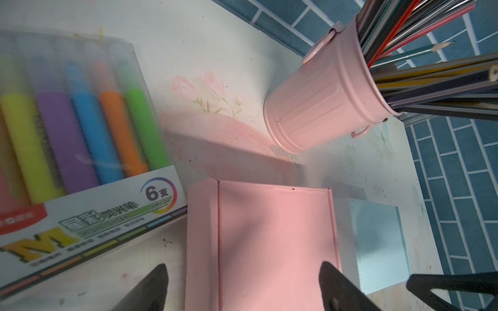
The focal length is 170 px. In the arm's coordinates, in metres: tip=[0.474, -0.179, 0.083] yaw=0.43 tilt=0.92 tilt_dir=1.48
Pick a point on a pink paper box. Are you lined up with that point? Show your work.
Pink paper box: at (261, 231)
Where the gripper would land if it went straight down: (228, 266)
Gap right in the image: about 0.027 m
Gap up in the image: about 0.018 m
Image right, in the arm's axes = (cos(yaw), sin(yaw)) = (cos(0.43), sin(0.43)) = (0.909, 0.417)
Image up, in the arm's axes = (-sin(yaw), cos(yaw)) = (-0.417, 0.909)
Move = gap right * image right + gap up * image up = 0.027 * (0.909, 0.417) + 0.018 * (-0.417, 0.909) = (0.017, 0.028) m
Goal = tip + move = (0.474, -0.179) + (0.017, 0.028) = (0.491, -0.151) m
Length of the move = sqrt(0.017^2 + 0.028^2) = 0.033 m
Lined up (within 0.02 m)? 0.033 >= 0.02, so no
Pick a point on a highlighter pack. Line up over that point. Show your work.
Highlighter pack: at (90, 187)
Where the gripper would land if it went straight down: (228, 266)
Gap right in the image: about -0.078 m
Gap up in the image: about 0.044 m
Image right, in the arm's axes = (cos(yaw), sin(yaw)) = (cos(0.43), sin(0.43)) = (0.909, 0.417)
Image up, in the arm's axes = (-sin(yaw), cos(yaw)) = (-0.417, 0.909)
Move = gap right * image right + gap up * image up = -0.078 * (0.909, 0.417) + 0.044 * (-0.417, 0.909) = (-0.089, 0.007) m
Goal = tip + move = (0.474, -0.179) + (-0.089, 0.007) = (0.385, -0.172) m
Length of the move = sqrt((-0.089)^2 + 0.007^2) = 0.089 m
Lined up before the move (within 0.02 m)? 0.089 >= 0.02, so no
